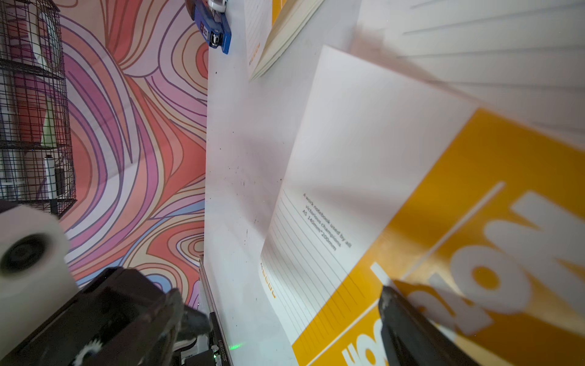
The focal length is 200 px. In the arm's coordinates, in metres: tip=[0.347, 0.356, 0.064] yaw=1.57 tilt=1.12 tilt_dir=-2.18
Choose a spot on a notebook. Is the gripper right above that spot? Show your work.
Notebook: at (431, 200)
Going straight down, the gripper lands at: (356, 279)
Offset right in the picture: about 0.043 m
Offset up in the picture: about 0.043 m
Picture right, in the arm's axes = (cos(yaw), sin(yaw)) = (cos(1.57), sin(1.57)) = (0.001, 1.000)
Picture up, in the arm's axes = (-sin(yaw), cos(yaw)) = (-1.000, 0.001)
Move = offset right * picture right + offset up * picture up = 0.043 * (0.001, 1.000) + 0.043 * (-1.000, 0.001) = (-0.043, 0.043) m
Target = tip + move = (0.347, 0.356) + (-0.043, 0.043) = (0.304, 0.399) m
Length of the move = sqrt((-0.043)^2 + 0.043^2) = 0.061 m
Lined up (within 0.02 m)? 0.061 >= 0.02, so no
